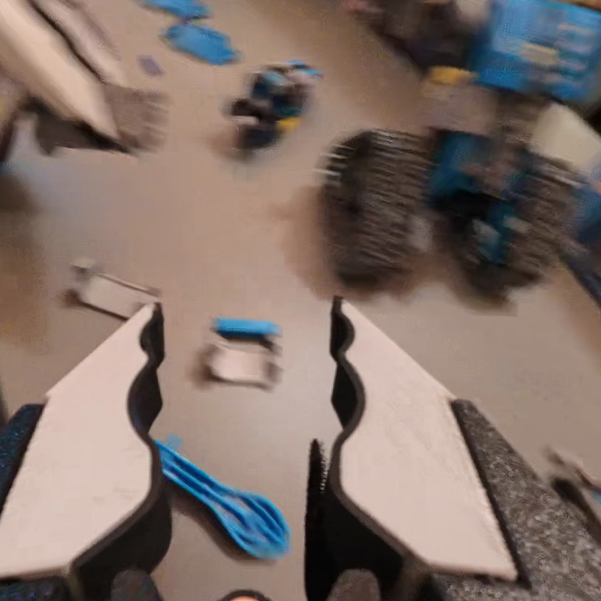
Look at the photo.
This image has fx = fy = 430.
**What depth does the camera see the surface at (113,469) at (centimetres)?**
The surface at (113,469) sits 7.0 centimeters from the camera.

**What's the distance to the surface at (55,428) from the camera position (centimetres)?**
The camera sees the surface at (55,428) at a depth of 7.7 centimeters.

**Estimate the distance between the camera and the surface at (27,118). I need it in centimetres.**
Looking through the camera, the surface at (27,118) is about 31.2 centimeters away.

**Say the depth of the surface at (491,378). I need it in centimetres.**
Measured from the camera, the surface at (491,378) is 31.5 centimeters away.

**Is the gap between the camera and the surface at (165,591) smaller than 7 centimeters?**
no

**Say the depth of the surface at (497,566). I need it in centimetres.**
Seen from the camera, the surface at (497,566) lies at a depth of 6.1 centimeters.

**More than 50 centimeters between the camera and the surface at (299,410)?**
no

**Measure the straight-line distance from the surface at (27,118) to the surface at (55,428). I need it in centimetres.**
The surface at (27,118) and the surface at (55,428) sit about 32.2 centimeters from each other.

